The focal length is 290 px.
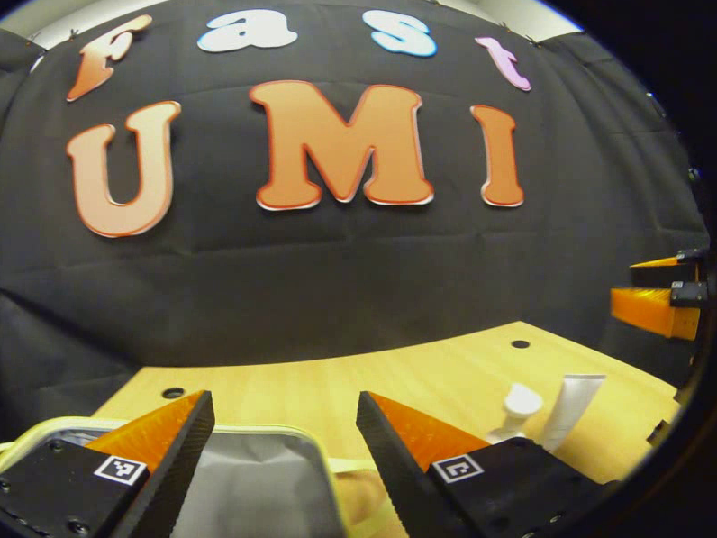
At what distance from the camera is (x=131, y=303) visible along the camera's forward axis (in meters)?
0.50

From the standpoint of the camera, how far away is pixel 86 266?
436 mm

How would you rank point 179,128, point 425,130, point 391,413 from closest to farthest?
point 391,413 < point 179,128 < point 425,130

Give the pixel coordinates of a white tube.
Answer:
(571, 408)

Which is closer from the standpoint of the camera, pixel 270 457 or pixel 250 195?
pixel 270 457

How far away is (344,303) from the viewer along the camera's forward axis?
2.122 feet

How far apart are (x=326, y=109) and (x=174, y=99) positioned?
325 millimetres

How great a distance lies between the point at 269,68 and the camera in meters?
0.45

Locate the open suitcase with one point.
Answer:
[249, 507]

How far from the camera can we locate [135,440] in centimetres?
6.5

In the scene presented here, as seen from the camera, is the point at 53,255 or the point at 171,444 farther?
the point at 53,255

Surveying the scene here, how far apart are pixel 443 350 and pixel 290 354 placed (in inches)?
15.50

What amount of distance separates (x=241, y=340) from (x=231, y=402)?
0.17m

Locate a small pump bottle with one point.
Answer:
[516, 406]

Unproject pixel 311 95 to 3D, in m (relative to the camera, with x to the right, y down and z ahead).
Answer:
(-0.070, -0.406, 0.492)

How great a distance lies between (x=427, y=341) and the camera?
2.461 feet

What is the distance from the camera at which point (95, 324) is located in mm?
471

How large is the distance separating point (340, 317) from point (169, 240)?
427mm

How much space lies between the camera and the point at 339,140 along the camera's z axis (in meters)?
0.54

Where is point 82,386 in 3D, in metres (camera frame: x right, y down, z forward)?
(-0.698, 0.359, 0.430)
